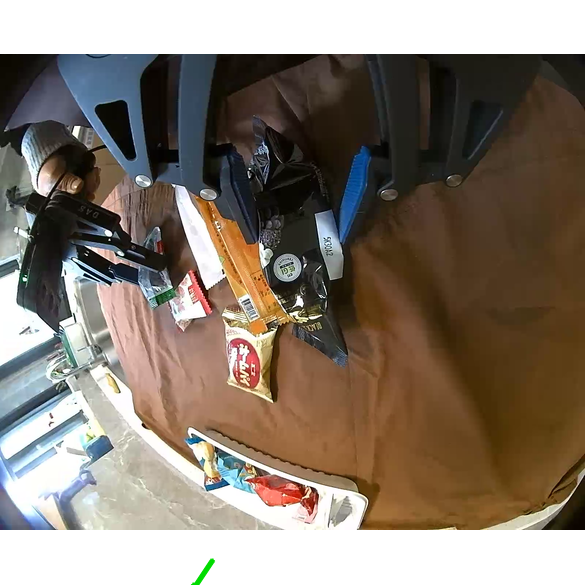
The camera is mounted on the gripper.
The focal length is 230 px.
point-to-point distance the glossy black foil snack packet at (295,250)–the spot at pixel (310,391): 119 mm.
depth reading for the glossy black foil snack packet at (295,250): 113 mm.
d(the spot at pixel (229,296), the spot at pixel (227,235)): 57 mm.
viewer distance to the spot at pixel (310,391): 174 mm.
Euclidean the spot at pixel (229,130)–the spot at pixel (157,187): 114 mm.
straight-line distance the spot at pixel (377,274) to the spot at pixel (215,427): 302 mm.
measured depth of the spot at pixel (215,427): 273 mm.
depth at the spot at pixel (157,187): 193 mm.
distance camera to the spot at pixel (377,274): 132 mm.
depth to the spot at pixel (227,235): 145 mm.
